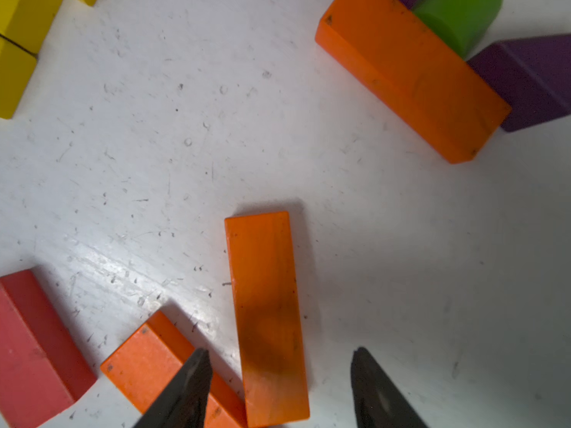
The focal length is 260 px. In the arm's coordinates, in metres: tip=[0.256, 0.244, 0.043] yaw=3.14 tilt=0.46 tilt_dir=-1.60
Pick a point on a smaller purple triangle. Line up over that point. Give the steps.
Smaller purple triangle: at (542, 72)
Going straight down, the gripper lands at: (281, 335)
Offset right in the image ≈ 0.103 m
Offset up in the image ≈ 0.103 m
Image right, in the arm's axes = (cos(yaw), sin(yaw)) = (cos(3.14), sin(3.14)) = (-1.000, 0.002)
Image up, in the arm's axes = (-sin(yaw), cos(yaw)) = (-0.002, -1.000)
Move = offset right · image right + offset up · image up = 0.103 · (-1.000, 0.002) + 0.103 · (-0.002, -1.000) = (-0.103, -0.103) m
Goal = tip + move = (0.256, 0.244) + (-0.103, -0.103) = (0.153, 0.141) m
Length of the move = √((-0.103)² + (-0.103)²) = 0.146 m
Lined up to begin with (within 0.02 m)? 0.146 ≥ 0.02, so no
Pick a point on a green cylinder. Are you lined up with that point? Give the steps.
Green cylinder: at (458, 12)
Going straight down, the gripper lands at: (281, 335)
Offset right in the image ≈ 0.075 m
Offset up in the image ≈ 0.132 m
Image right, in the arm's axes = (cos(yaw), sin(yaw)) = (cos(3.14), sin(3.14)) = (-1.000, 0.002)
Image up, in the arm's axes = (-sin(yaw), cos(yaw)) = (-0.002, -1.000)
Move = offset right · image right + offset up · image up = 0.075 · (-1.000, 0.002) + 0.132 · (-0.002, -1.000) = (-0.075, -0.132) m
Goal = tip + move = (0.256, 0.244) + (-0.075, -0.132) = (0.181, 0.112) m
Length of the move = √((-0.075)² + (-0.132)²) = 0.152 m
Lined up (within 0.02 m)? 0.152 ≥ 0.02, so no
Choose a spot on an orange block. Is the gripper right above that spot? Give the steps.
Orange block: at (373, 36)
Going straight down, the gripper lands at: (281, 335)
Offset right in the image ≈ 0.039 m
Offset up in the image ≈ 0.122 m
Image right, in the arm's axes = (cos(yaw), sin(yaw)) = (cos(3.14), sin(3.14)) = (-1.000, 0.002)
Image up, in the arm's axes = (-sin(yaw), cos(yaw)) = (-0.002, -1.000)
Move = offset right · image right + offset up · image up = 0.039 · (-1.000, 0.002) + 0.122 · (-0.002, -1.000) = (-0.039, -0.122) m
Goal = tip + move = (0.256, 0.244) + (-0.039, -0.122) = (0.217, 0.122) m
Length of the move = √((-0.039)² + (-0.122)²) = 0.128 m
Lined up (within 0.02 m)? 0.128 ≥ 0.02, so no
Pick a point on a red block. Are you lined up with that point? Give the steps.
Red block: at (8, 331)
Going straight down, the gripper lands at: (281, 335)
Offset right in the image ≈ -0.117 m
Offset up in the image ≈ 0.004 m
Image right, in the arm's axes = (cos(yaw), sin(yaw)) = (cos(3.14), sin(3.14)) = (-1.000, 0.002)
Image up, in the arm's axes = (-sin(yaw), cos(yaw)) = (-0.002, -1.000)
Move = offset right · image right + offset up · image up = -0.117 · (-1.000, 0.002) + 0.004 · (-0.002, -1.000) = (0.117, -0.004) m
Goal = tip + move = (0.256, 0.244) + (0.117, -0.004) = (0.373, 0.240) m
Length of the move = √(0.117² + (-0.004)²) = 0.117 m
Lined up (within 0.02 m)? 0.117 ≥ 0.02, so no
